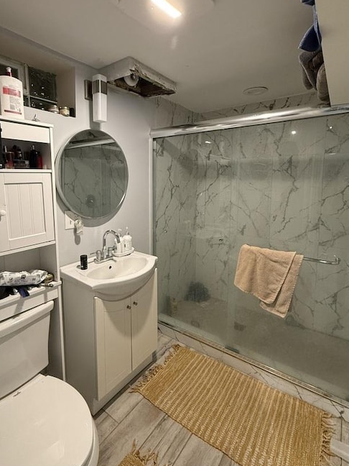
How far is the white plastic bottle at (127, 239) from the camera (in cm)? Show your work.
Edges: (125, 227), (130, 253)
Physical size: about 20.4 cm
Size in the image = sqrt((130 - 125)^2 + (253 - 227)^2) = 26 px
Focal length: about 250 px
Depth = focal length * physical size / size in the image = 250 * 20.4 / 26 = 196.2 cm
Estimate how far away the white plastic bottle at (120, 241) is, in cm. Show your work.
Edges: (118, 230), (120, 256)
Physical size: about 20.2 cm
Size in the image = sqrt((120 - 118)^2 + (256 - 230)^2) = 26 px
Depth = focal length * physical size / size in the image = 250 * 20.2 / 26 = 194.2 cm
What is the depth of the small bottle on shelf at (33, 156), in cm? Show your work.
Edges: (33, 146), (33, 168)
Physical size: about 12.4 cm
Size in the image = 168 - 146 = 22 px
Depth = focal length * physical size / size in the image = 250 * 12.4 / 22 = 140.9 cm
